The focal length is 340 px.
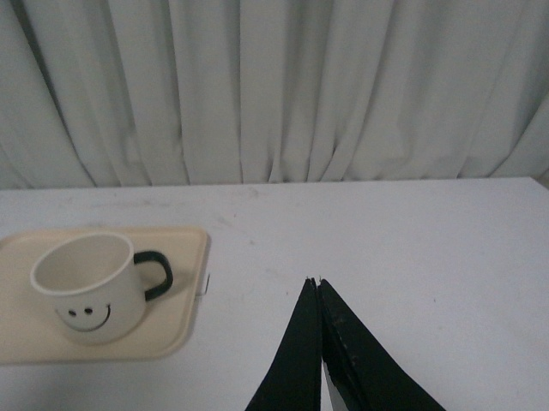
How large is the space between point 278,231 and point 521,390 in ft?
1.123

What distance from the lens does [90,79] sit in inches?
19.37

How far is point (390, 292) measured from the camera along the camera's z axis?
0.431 m

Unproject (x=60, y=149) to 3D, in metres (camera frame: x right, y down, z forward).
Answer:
(-0.370, -0.104, 0.584)

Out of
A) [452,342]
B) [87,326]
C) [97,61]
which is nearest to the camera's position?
[87,326]

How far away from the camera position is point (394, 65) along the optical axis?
1.707 feet

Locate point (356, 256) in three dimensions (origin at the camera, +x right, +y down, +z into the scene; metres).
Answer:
(0.116, 0.067, 0.487)

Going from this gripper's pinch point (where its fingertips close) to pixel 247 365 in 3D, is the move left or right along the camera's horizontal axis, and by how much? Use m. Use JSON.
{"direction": "left", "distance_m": 0.036}

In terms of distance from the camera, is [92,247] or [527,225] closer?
[92,247]

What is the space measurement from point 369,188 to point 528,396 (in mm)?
394

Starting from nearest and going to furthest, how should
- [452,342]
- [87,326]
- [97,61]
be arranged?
1. [87,326]
2. [452,342]
3. [97,61]

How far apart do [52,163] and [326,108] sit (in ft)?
1.602

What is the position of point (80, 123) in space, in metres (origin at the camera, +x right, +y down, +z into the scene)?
(-0.320, -0.142, 0.557)

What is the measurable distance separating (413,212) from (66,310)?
509mm

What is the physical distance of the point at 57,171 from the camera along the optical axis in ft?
2.026

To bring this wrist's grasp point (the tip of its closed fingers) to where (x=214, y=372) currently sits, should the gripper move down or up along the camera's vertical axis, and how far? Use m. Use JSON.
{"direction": "down", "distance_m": 0.142}

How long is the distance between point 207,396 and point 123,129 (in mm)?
436

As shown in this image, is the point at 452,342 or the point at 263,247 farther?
the point at 263,247

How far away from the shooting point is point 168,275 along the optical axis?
390 mm

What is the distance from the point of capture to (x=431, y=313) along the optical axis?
402mm

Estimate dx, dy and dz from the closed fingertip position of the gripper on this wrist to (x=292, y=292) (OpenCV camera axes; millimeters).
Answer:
(15, 82, 331)

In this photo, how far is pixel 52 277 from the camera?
0.344m

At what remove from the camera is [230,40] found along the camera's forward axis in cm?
48.7

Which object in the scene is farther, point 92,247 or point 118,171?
point 118,171

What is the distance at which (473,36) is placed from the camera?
0.491 m

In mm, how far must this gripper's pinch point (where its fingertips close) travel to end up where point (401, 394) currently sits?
45

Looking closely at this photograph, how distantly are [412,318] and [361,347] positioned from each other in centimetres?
37.0
